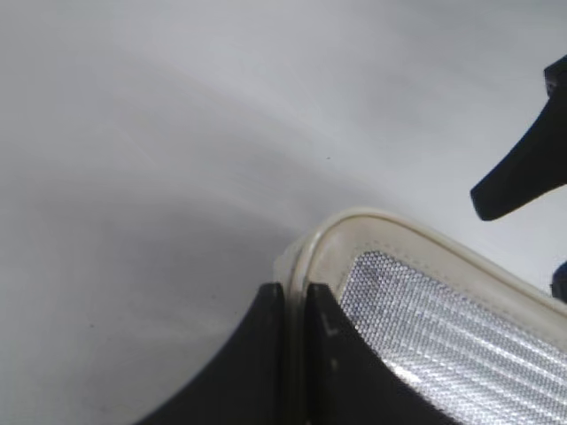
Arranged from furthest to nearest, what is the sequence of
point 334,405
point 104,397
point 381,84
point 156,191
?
point 381,84
point 156,191
point 104,397
point 334,405

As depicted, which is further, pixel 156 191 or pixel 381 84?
pixel 381 84

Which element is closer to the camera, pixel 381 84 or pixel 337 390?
pixel 337 390

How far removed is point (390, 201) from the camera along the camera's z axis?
295mm

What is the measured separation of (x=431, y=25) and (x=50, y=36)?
1.033ft

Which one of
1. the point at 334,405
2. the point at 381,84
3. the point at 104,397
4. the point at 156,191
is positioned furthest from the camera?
the point at 381,84

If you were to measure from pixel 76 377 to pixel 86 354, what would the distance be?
0.010 meters

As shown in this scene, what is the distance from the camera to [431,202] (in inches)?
11.90

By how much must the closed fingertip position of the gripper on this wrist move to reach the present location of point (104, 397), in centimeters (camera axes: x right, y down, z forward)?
(-8.5, 5.7, 8.2)

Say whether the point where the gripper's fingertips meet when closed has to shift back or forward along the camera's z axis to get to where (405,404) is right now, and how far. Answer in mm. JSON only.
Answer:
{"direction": "back", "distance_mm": 53}

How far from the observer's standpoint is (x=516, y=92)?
1.258 feet

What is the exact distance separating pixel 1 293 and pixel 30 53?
0.159m

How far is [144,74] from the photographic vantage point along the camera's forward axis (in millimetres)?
298

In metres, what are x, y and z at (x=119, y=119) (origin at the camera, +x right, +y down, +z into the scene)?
(-0.103, -0.050, 0.276)

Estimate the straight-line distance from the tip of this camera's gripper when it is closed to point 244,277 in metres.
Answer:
0.128

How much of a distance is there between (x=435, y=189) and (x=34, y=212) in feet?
0.828

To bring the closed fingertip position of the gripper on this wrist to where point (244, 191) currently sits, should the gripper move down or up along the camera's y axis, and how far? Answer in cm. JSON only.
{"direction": "up", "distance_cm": 3.9}

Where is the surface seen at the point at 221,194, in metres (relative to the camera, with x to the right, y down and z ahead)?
(-0.038, -0.002, 0.267)

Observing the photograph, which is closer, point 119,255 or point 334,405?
point 334,405

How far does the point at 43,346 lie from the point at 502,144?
338 millimetres

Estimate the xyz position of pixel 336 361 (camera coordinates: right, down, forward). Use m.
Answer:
(0.010, 0.030, 0.080)

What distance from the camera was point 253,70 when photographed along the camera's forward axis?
324mm

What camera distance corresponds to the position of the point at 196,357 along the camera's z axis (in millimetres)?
219

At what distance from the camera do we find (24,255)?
0.223 metres

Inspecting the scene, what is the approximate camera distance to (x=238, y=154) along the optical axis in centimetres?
28.5

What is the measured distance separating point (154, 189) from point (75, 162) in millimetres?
47

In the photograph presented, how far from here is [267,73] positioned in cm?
32.5
